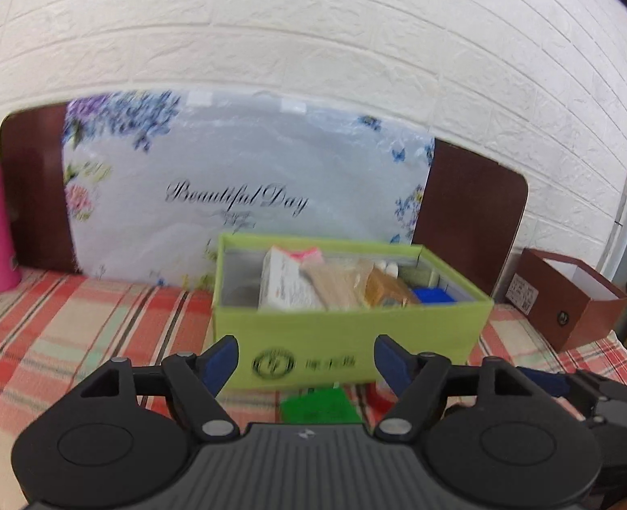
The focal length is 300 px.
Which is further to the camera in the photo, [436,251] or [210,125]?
[436,251]

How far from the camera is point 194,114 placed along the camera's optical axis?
0.296 metres

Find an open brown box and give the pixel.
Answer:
(570, 301)

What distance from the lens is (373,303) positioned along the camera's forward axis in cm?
29.4

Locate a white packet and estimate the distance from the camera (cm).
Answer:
(286,284), 27.5 cm

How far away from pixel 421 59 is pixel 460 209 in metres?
0.220

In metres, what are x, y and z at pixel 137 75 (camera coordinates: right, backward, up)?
(-0.215, -0.277, 0.226)

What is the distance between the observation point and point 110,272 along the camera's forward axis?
363 millimetres

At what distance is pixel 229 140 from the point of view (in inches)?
12.44

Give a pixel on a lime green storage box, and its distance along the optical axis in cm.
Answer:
[351, 337], 23.9 cm

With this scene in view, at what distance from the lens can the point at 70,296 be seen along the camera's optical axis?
0.993ft

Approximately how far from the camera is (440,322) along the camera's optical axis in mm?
259

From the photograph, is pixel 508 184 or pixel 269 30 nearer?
pixel 269 30

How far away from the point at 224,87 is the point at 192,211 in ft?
0.512

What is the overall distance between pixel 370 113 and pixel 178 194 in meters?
0.257

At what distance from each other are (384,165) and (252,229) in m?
0.183

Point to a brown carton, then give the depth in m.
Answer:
(385,290), 0.297 m

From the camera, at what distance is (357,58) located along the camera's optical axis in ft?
1.028

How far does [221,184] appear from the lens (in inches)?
13.28

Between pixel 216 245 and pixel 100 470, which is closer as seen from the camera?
pixel 100 470

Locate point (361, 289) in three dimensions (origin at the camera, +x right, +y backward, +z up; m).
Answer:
(0.052, -0.316, -0.036)
